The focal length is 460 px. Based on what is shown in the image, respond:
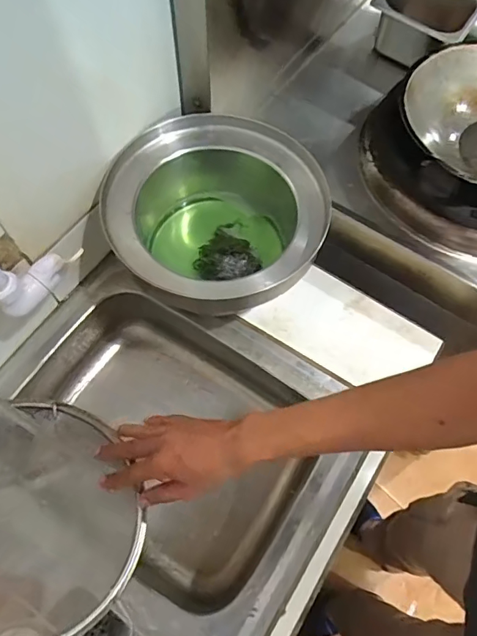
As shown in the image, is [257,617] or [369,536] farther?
[369,536]

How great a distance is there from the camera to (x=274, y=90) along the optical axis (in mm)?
828

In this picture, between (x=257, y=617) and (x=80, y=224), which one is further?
(x=80, y=224)

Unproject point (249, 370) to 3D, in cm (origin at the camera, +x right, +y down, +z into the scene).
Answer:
(1.9, 8.9, 78.1)

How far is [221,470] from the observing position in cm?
44.1

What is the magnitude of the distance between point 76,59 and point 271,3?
0.546 metres

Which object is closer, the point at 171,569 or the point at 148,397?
the point at 171,569

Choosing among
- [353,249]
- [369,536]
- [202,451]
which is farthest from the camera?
[369,536]

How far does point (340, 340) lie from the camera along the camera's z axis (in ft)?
2.294

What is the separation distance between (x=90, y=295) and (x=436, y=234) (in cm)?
55.3

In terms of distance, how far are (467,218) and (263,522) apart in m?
0.547

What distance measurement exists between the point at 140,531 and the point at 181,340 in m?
0.379

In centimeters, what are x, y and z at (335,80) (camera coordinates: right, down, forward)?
(18.4, -45.1, 87.9)

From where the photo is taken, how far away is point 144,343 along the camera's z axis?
2.678 feet

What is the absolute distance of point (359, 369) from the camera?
67.3cm

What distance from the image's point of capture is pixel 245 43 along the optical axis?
672mm

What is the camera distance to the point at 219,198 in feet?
2.532

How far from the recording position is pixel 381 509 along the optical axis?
1.193 meters

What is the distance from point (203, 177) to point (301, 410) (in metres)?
0.509

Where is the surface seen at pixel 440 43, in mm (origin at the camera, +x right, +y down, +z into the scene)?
(352, -481, 810)

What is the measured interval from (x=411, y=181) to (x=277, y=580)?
0.590 meters

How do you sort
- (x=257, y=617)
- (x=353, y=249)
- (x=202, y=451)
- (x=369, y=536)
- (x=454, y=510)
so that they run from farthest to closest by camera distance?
(x=369, y=536), (x=353, y=249), (x=454, y=510), (x=257, y=617), (x=202, y=451)

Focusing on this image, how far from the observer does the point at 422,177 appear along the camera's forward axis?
689mm
